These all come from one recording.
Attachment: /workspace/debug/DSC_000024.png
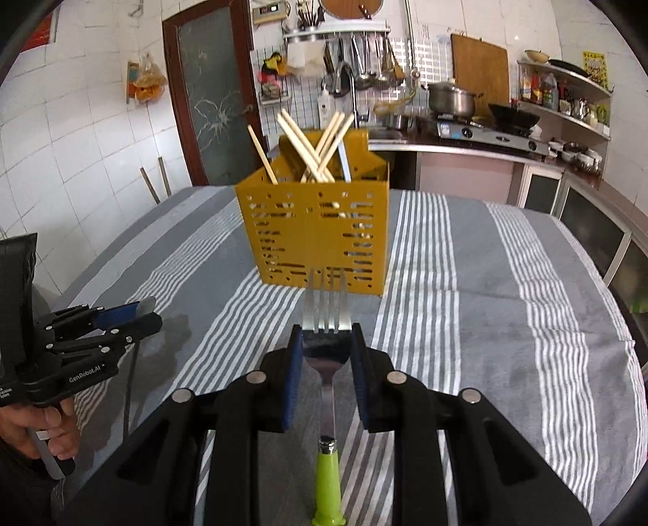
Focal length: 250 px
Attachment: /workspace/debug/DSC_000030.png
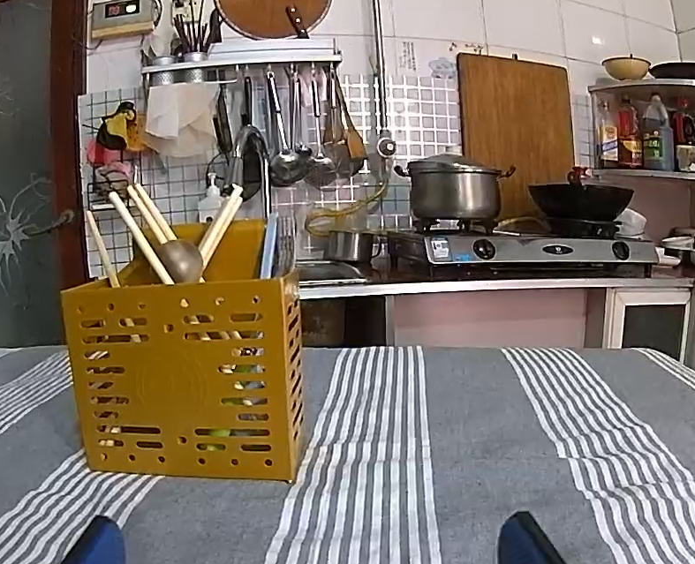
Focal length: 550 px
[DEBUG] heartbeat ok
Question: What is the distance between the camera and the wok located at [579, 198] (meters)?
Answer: The distance between the lens and the wok located at [579, 198] is 1.387 metres.

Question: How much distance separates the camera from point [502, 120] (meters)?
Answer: In this image, the depth of point [502, 120] is roughly 1.741 metres.

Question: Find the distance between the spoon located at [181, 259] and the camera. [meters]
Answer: The spoon located at [181, 259] lies at roughly 0.350 metres from the camera.

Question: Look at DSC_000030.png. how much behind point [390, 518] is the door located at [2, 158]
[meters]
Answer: From the camera, the door located at [2, 158] is more distant than point [390, 518] by 1.231 metres.

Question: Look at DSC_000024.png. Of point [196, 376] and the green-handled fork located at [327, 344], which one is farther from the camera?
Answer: Between the green-handled fork located at [327, 344] and point [196, 376], the more distant from the lens is point [196, 376].

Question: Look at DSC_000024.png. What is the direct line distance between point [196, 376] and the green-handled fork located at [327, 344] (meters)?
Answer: The green-handled fork located at [327, 344] lies at a distance from point [196, 376] of about 0.164 metres.

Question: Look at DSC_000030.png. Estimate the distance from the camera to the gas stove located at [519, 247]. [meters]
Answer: The gas stove located at [519, 247] has a depth from the camera of 1.278 metres.

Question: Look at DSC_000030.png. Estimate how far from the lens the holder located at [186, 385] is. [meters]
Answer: Looking through the camera, the holder located at [186, 385] is about 0.324 metres away.

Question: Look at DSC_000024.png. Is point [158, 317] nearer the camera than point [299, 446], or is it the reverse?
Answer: For point [158, 317] versus point [299, 446], closer to the camera is point [299, 446].

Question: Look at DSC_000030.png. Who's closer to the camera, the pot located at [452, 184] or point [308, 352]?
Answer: Of point [308, 352] and the pot located at [452, 184], the one nearer the lens is point [308, 352].

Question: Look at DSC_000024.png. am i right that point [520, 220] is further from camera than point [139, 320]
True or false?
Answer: True.

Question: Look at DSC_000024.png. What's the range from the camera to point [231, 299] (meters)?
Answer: The depth of point [231, 299] is 0.281 metres.

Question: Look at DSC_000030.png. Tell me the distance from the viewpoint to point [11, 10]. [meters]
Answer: Measured from the camera, point [11, 10] is 1.440 metres away.

